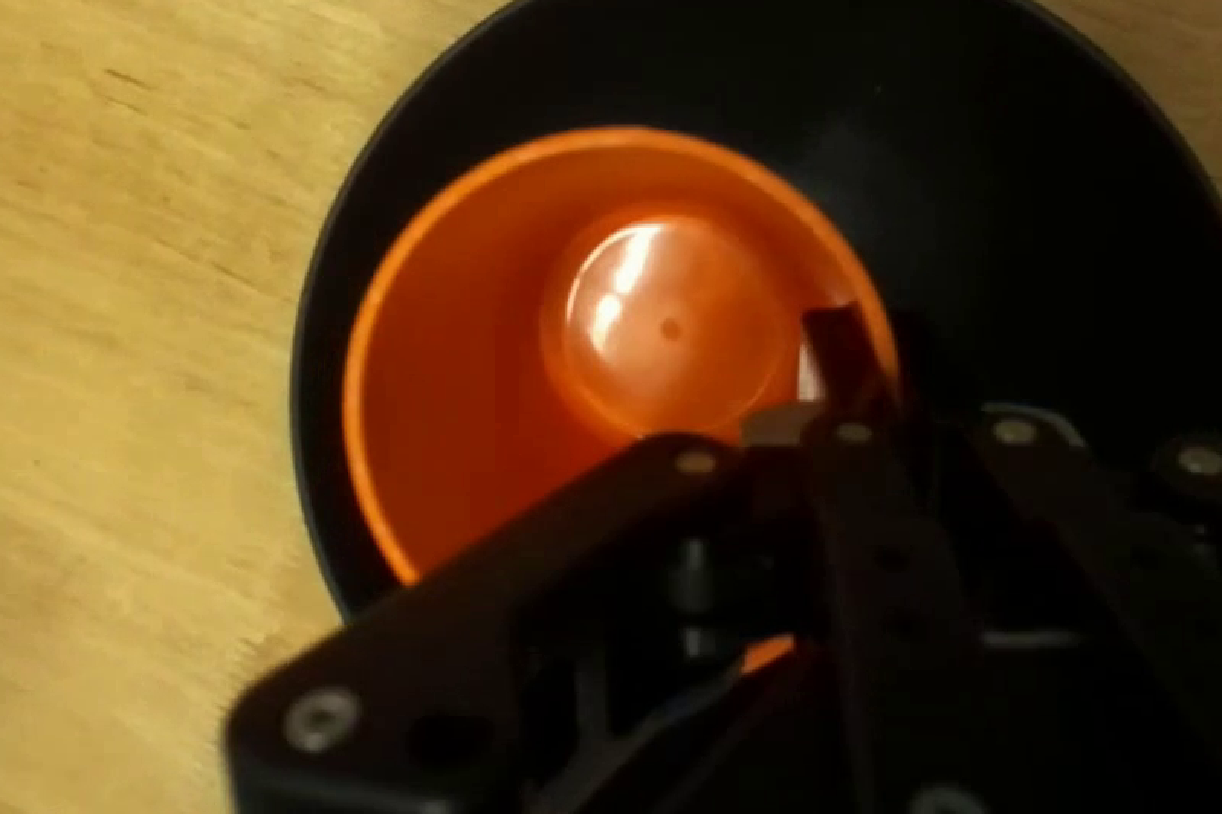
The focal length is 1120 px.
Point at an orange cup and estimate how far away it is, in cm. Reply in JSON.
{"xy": [594, 289], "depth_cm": 22.9}
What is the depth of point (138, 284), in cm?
28.1
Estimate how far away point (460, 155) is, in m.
0.210
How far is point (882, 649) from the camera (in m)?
0.085
